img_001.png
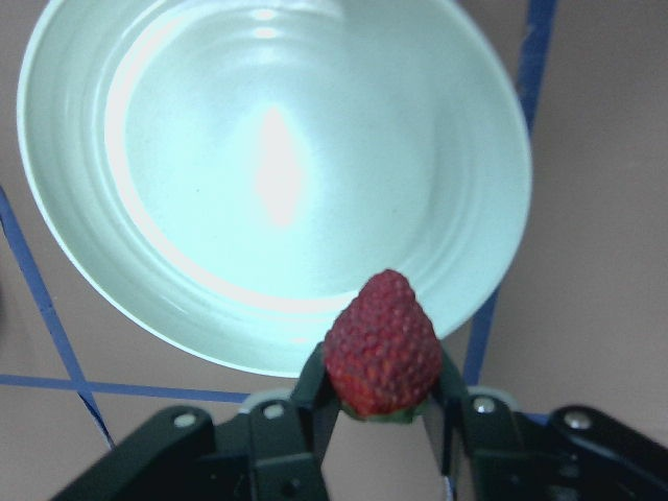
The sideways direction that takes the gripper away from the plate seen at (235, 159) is right.
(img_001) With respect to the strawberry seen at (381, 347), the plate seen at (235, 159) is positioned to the left in the frame.
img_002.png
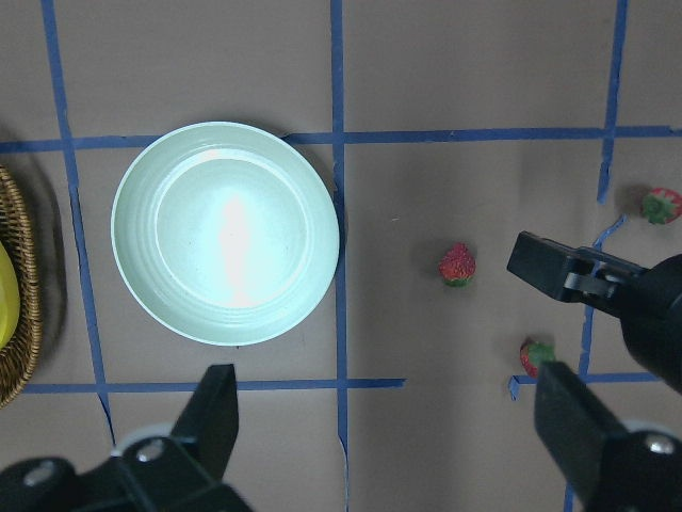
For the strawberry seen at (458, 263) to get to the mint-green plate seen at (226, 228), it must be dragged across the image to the left.
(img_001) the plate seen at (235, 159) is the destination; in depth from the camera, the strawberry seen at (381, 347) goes farther
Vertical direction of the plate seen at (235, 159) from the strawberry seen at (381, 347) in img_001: up
